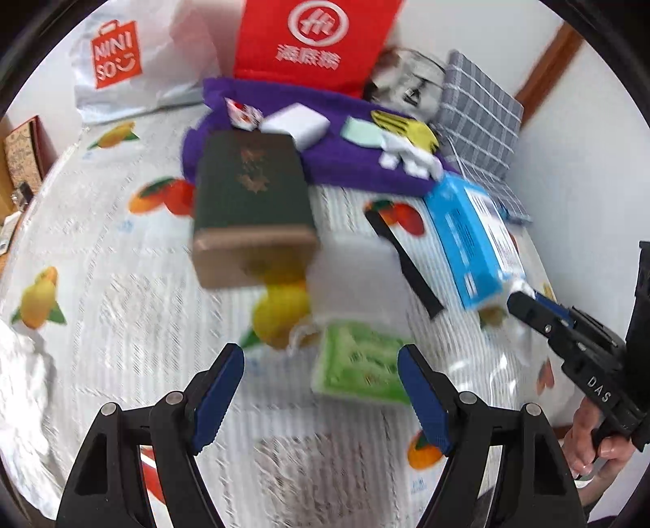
Question: From this vantage point, how far off is the point at <425, 114>?
Answer: Approx. 36.5 centimetres

Question: Distance between the point at <473, 97> and the point at <141, 386> please
Answer: Approx. 59.8 centimetres

Question: how about the point at <431, 92>, is it farther than 20 centimetres from the camera
Return a boolean.
Answer: True

Question: Compute the depth of the point at <473, 97> in camera coordinates.
Answer: Approx. 29.6 centimetres

Question: Which of the two, the point at <505, 174> or the point at <206, 340>, is further from the camera?
Answer: The point at <505, 174>

Question: The point at <440, 438> is how far from the camera?
Answer: Approx. 6.2 centimetres

Question: What's the range from the camera to the point at <141, 386>?
Answer: Approx. 12.9 centimetres

